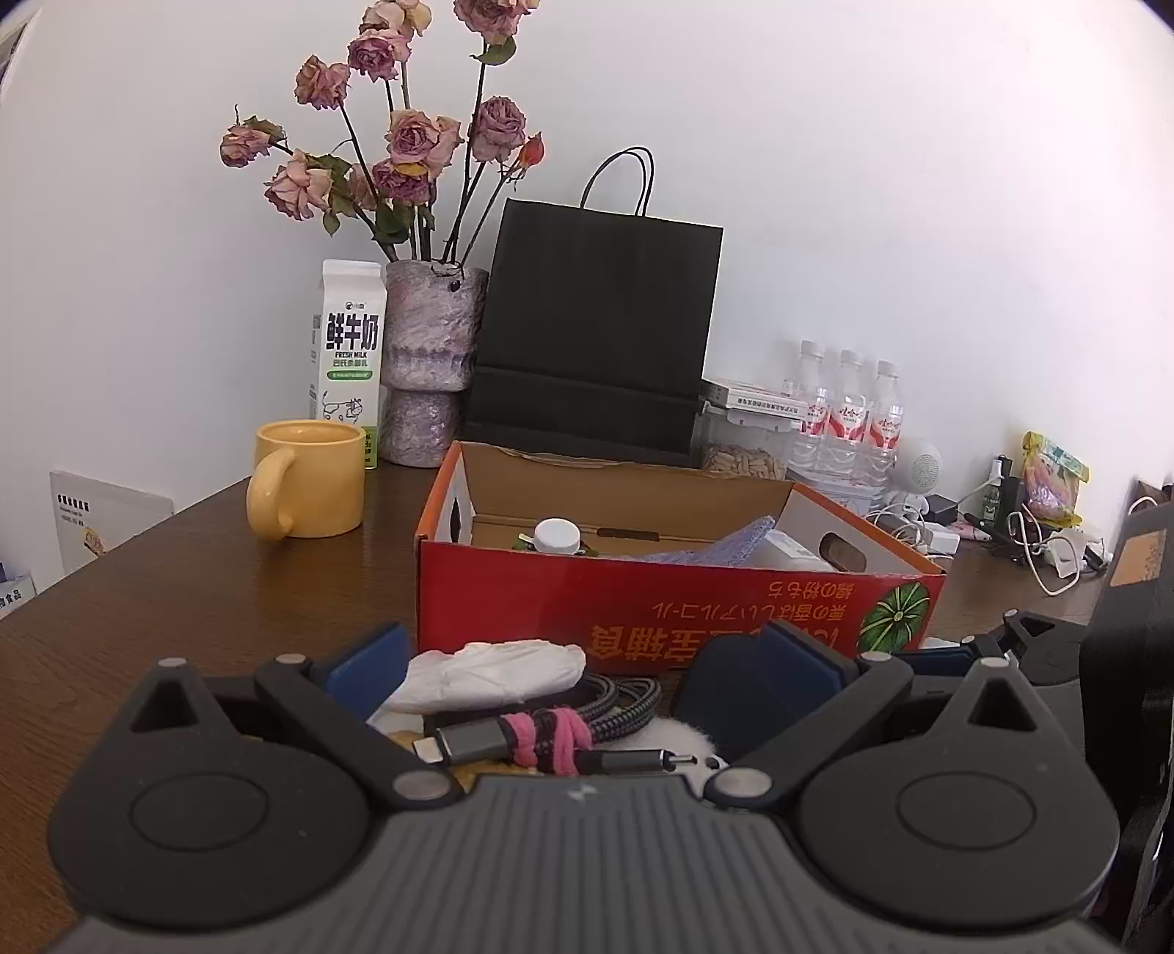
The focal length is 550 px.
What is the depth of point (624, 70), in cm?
60.1
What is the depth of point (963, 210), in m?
0.63
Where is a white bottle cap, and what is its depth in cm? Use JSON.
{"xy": [556, 534], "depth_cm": 35.3}
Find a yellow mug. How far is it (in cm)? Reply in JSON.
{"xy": [307, 475], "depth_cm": 37.6}
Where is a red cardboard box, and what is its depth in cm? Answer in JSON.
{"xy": [637, 617], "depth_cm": 27.5}
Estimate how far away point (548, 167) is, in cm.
64.2
